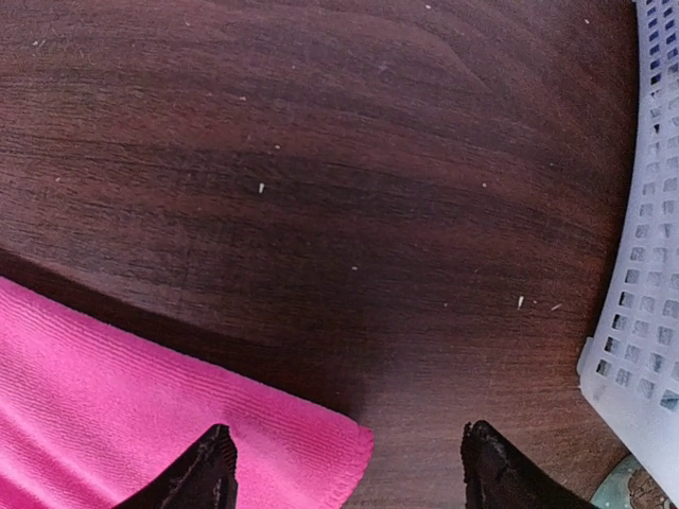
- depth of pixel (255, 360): 10.7 cm
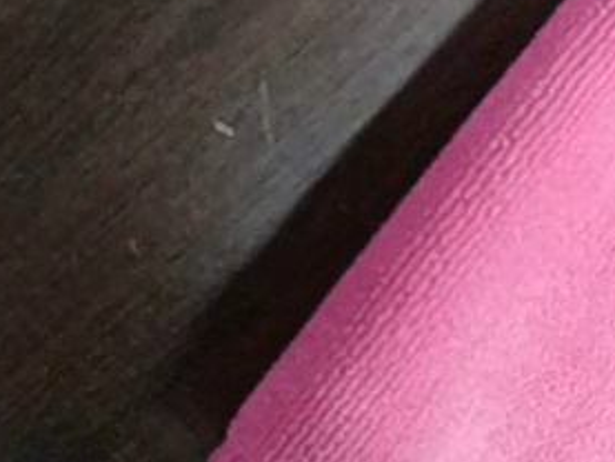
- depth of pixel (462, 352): 9.7 cm
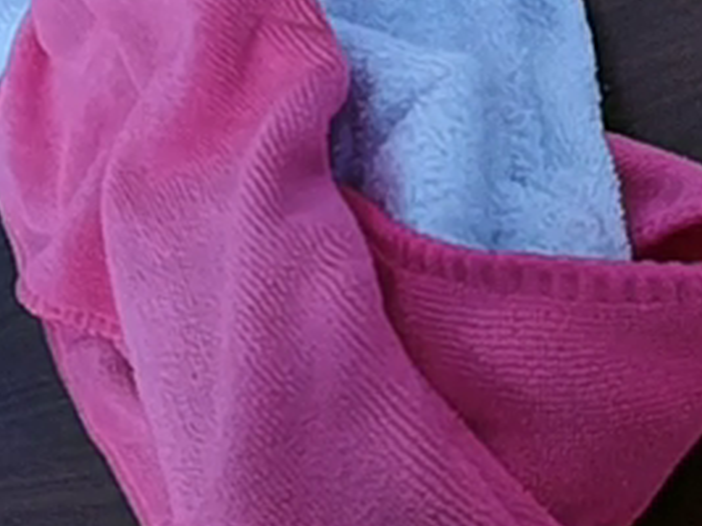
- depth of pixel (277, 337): 12.7 cm
